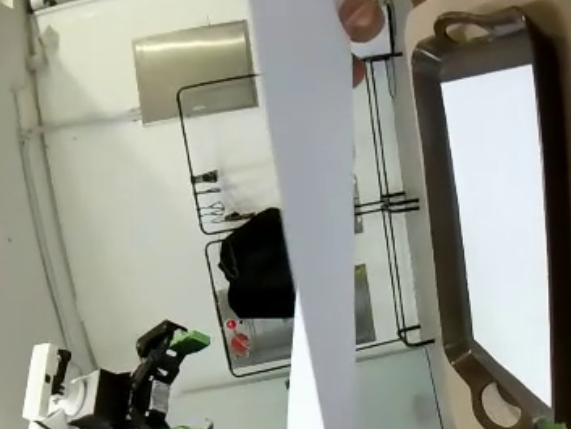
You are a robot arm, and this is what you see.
How far away from the viewer does point (157, 264) sit? (in cm) A rough figure will do. Say it as you would aloud.
Answer:
Four hundred thirty-six centimetres.
Between point (47, 348) and point (157, 264), how far is it? (in cm) A rough figure will do. Say it as you would aloud.
Answer:
Three hundred ninety centimetres.
Distance of point (55, 8) from the lens? (in cm) A rough figure will do. Say it as you would aloud.
Answer:
Four hundred fourteen centimetres.
Is point (20, 318) more in the foreground than point (47, 348)? Yes or no?
Answer:
No.
Work out how far point (138, 214) is from the camera's viewpoint. (in cm) A rough figure will do. Say it as you would aloud.
Answer:
Four hundred thirty-one centimetres.
What is the distance between the camera and point (16, 42)? (in cm) A rough figure will do. Say it as you would aloud.
Answer:
Three hundred ninety-nine centimetres.
